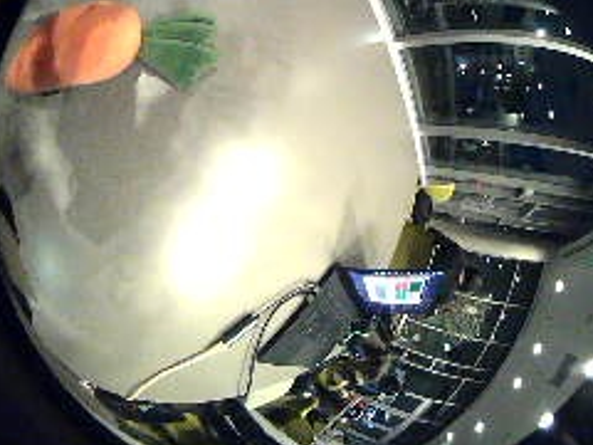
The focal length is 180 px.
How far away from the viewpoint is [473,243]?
283.7cm

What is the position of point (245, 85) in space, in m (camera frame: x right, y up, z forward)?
(-0.060, 0.142, 0.160)

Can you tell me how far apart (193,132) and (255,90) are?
8.4 cm

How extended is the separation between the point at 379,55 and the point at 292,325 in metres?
0.622

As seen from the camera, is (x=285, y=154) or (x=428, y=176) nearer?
(x=285, y=154)

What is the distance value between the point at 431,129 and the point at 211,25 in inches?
105.96

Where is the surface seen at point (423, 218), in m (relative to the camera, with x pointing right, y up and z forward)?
(1.209, -0.032, 1.554)

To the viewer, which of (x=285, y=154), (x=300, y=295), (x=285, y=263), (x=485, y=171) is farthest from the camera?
(x=485, y=171)

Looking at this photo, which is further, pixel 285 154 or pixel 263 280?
pixel 263 280

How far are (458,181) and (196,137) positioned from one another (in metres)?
3.577

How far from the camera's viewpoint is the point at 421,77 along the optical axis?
4.564 feet

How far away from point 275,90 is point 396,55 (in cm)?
182.0

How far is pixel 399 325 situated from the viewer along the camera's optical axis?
136.4cm

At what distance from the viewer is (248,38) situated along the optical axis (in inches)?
5.23

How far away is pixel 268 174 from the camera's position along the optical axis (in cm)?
22.5

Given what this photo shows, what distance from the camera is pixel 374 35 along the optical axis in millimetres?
251

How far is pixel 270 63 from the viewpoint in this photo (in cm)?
16.3

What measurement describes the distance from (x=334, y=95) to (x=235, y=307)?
1.197 feet

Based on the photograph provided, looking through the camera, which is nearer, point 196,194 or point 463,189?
point 196,194

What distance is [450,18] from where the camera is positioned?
600mm

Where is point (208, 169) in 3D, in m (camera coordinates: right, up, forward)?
(-0.091, 0.049, 0.175)

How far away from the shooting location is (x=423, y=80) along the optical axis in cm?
145.9

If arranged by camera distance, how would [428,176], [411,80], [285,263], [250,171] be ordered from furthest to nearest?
[428,176]
[411,80]
[285,263]
[250,171]
